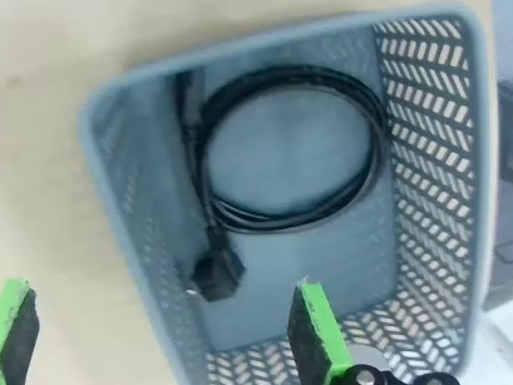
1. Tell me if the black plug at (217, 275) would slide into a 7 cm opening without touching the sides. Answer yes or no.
yes
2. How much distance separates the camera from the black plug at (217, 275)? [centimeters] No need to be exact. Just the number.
36
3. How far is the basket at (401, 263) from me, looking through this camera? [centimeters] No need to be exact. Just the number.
40
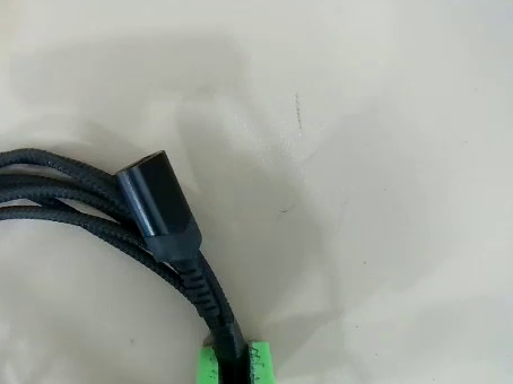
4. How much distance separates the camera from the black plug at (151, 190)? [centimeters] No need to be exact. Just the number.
11
